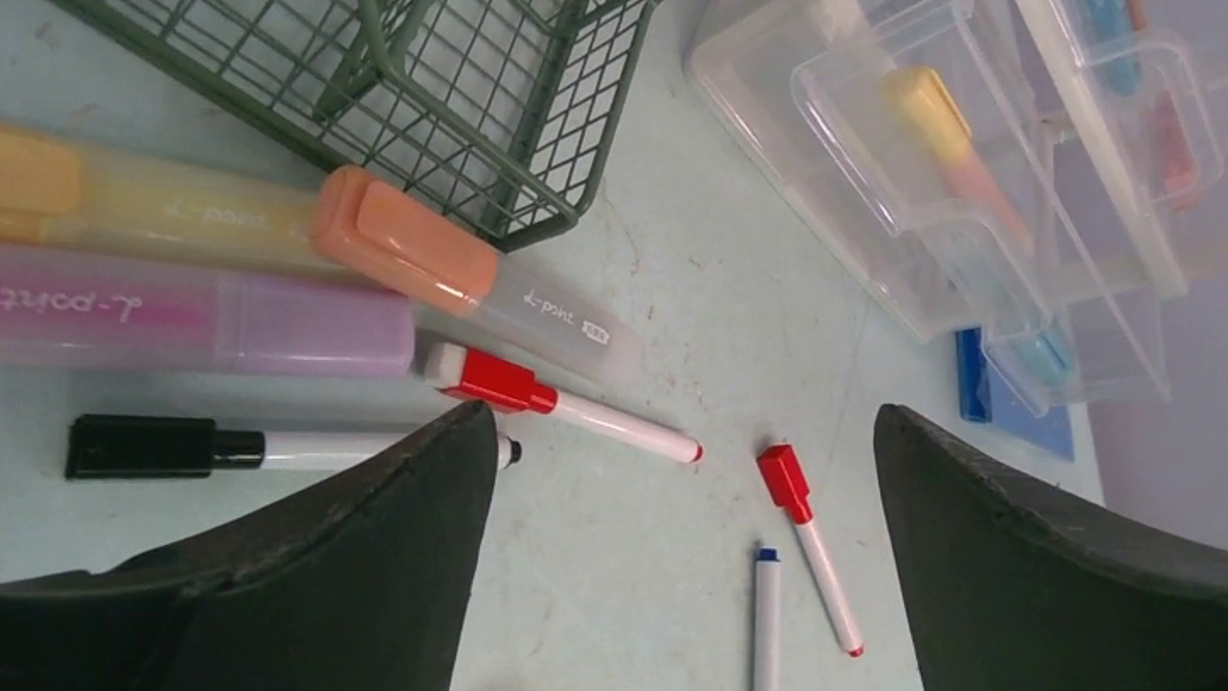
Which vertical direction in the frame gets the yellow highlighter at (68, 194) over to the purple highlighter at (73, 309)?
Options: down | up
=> down
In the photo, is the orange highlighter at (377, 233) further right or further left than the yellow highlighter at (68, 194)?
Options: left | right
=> right
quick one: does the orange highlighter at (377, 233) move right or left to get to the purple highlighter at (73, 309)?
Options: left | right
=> left
